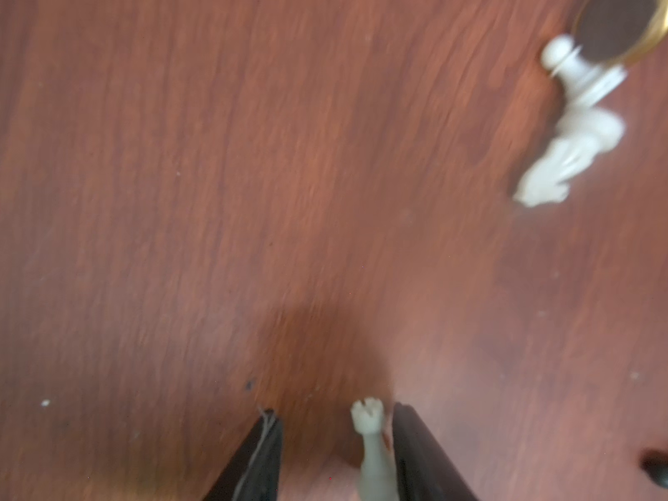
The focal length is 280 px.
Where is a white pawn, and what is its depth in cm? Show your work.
Position in the image: (589, 80)
Edges: (557, 36), (604, 97)
Span in pixels = sqrt((604 - 557)^2 + (97 - 36)^2) = 77 px
Actual span ≈ 2.4 cm
Depth = focal length * actual span / span in pixels = 280 * 2.4 / 77 = 8.7 cm
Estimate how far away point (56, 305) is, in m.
0.088
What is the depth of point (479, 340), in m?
0.104
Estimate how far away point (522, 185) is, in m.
0.095
